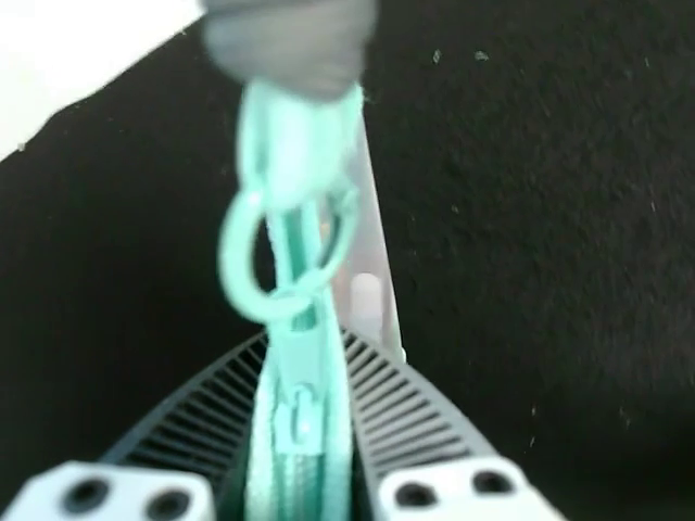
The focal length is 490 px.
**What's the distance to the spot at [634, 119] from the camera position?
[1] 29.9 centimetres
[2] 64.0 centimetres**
1

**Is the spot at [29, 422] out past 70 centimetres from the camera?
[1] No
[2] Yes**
1

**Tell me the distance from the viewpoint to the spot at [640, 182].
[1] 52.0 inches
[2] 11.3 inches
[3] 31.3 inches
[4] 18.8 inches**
2

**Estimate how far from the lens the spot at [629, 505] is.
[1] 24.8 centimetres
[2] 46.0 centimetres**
1

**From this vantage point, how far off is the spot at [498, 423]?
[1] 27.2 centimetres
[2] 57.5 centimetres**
1

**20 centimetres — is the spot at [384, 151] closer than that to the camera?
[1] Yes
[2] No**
2

